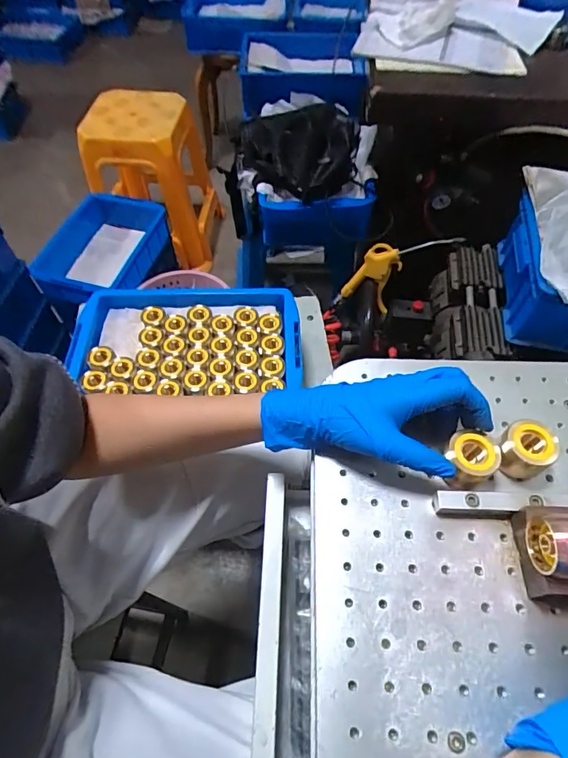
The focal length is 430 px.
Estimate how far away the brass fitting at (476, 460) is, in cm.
35.0
